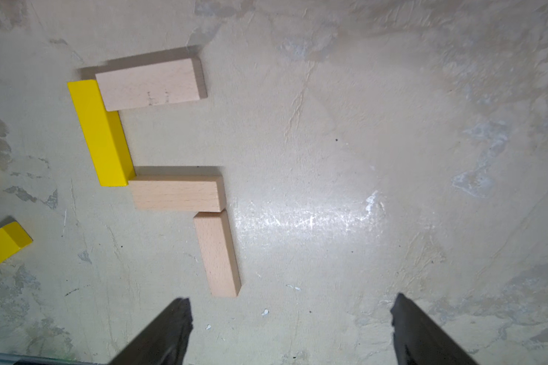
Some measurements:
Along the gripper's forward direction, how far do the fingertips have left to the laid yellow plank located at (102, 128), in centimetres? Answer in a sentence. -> Along where the gripper points, the separation between its tips and the laid yellow plank located at (102, 128) is 15.6 cm.
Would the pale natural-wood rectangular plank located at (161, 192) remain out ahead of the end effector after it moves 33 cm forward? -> no
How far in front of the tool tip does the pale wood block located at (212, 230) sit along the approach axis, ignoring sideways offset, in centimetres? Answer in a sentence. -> The remaining forward travel before the fingers are even with the pale wood block located at (212, 230) is 13.1 cm.
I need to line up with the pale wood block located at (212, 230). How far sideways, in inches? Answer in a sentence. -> The lateral move that lines the hand up with the pale wood block located at (212, 230) is 3.1 in left.
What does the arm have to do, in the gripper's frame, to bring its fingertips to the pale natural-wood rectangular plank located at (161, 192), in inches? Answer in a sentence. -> Measured from the fingertips in gripper coordinates, the pale natural-wood rectangular plank located at (161, 192) lies 4.9 in left, 1.1 in down and 5.6 in forward.
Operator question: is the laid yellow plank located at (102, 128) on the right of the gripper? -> no
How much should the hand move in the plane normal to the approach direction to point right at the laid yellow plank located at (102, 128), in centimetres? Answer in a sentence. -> The sideways and vertical offset from the gripper's axis to the laid yellow plank located at (102, 128) is 17.3 cm left and 2.5 cm up.
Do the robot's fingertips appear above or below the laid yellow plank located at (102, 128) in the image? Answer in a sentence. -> The robot's fingertips appear below the laid yellow plank located at (102, 128) in the image.
